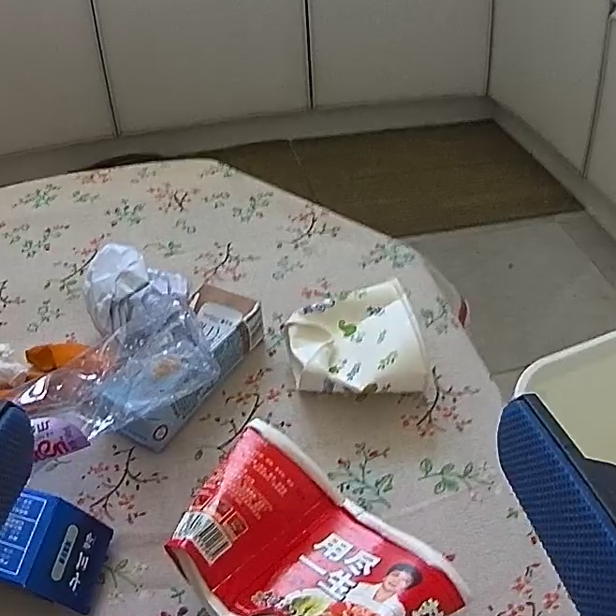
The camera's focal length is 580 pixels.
0.1 meters wide hole, the crushed paper cup @ column 358, row 343 pass or not
Answer yes or no.
yes
Which one is less deep in the scene, the blue box @ column 51, row 550 or the crushed paper cup @ column 358, row 343?
blue box
